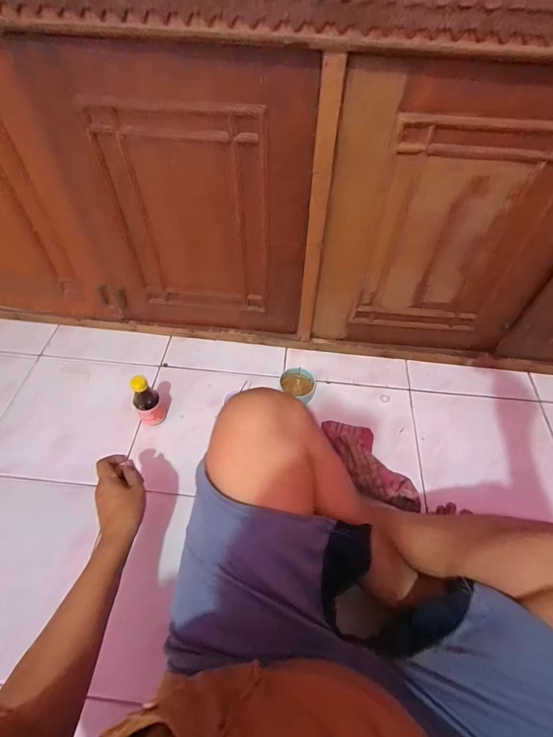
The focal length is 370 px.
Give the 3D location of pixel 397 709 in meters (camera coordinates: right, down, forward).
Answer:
(0.107, 0.302, 0.331)

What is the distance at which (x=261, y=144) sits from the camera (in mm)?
595

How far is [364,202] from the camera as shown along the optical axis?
649mm

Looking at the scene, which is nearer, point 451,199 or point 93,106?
point 93,106

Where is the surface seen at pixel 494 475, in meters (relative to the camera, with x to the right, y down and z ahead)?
(0.441, 0.216, 0.755)

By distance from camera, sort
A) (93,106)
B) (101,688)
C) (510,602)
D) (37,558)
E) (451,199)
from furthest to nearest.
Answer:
(37,558)
(451,199)
(93,106)
(101,688)
(510,602)

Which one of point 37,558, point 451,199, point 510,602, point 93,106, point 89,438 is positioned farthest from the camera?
point 89,438

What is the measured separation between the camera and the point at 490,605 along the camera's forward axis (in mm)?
409

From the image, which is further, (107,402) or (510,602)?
(107,402)

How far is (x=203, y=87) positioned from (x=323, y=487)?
0.590 m

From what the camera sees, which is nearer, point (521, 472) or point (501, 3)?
point (501, 3)

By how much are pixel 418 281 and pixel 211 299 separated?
46.5 centimetres

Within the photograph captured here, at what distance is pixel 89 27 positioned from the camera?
1.633 feet

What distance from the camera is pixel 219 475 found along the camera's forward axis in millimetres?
440

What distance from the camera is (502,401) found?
34.12 inches

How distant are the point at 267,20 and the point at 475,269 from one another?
54.5 centimetres

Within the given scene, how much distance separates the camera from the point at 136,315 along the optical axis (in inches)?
37.36

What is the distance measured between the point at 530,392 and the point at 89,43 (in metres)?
1.075

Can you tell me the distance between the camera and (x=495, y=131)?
0.548m

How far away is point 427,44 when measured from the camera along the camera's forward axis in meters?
0.471

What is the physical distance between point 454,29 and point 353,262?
0.366 meters

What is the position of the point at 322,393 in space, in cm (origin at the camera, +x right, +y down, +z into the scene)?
(10.8, 5.9, 87.5)

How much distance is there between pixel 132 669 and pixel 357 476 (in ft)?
1.522
